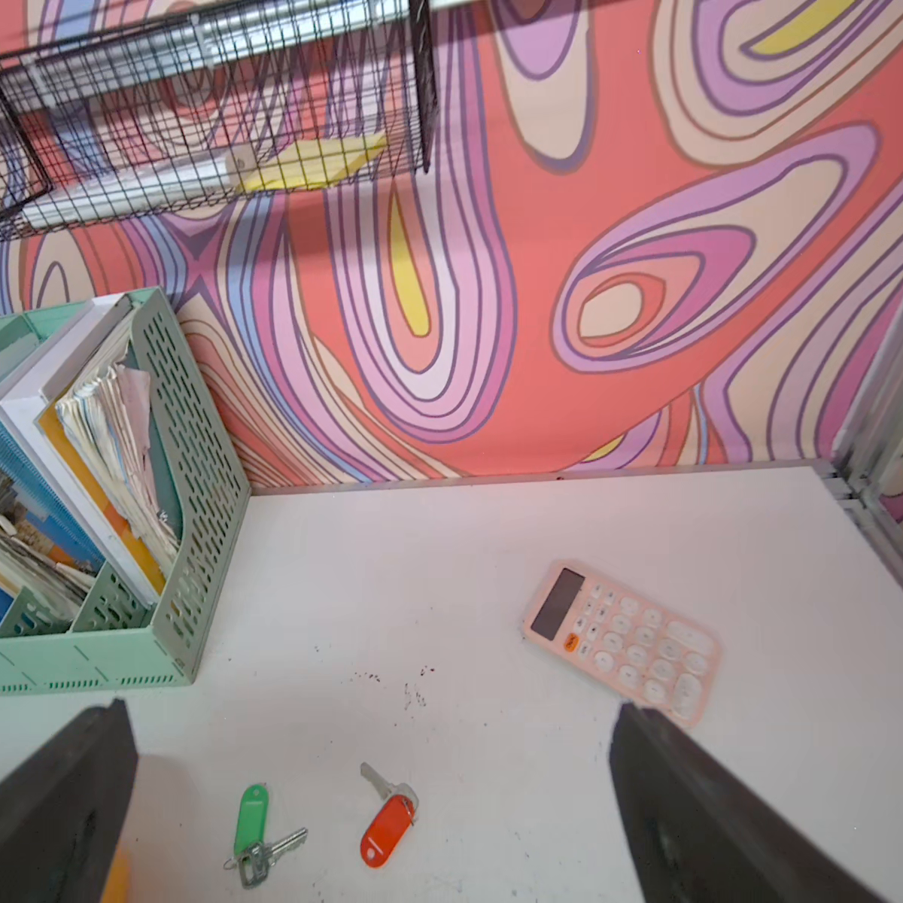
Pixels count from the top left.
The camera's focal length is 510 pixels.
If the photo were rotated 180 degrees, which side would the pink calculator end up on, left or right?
Left
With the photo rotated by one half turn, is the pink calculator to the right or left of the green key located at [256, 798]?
Left
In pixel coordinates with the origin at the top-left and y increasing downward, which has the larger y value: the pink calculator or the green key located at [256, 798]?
The green key
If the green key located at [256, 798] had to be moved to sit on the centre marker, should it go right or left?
Right
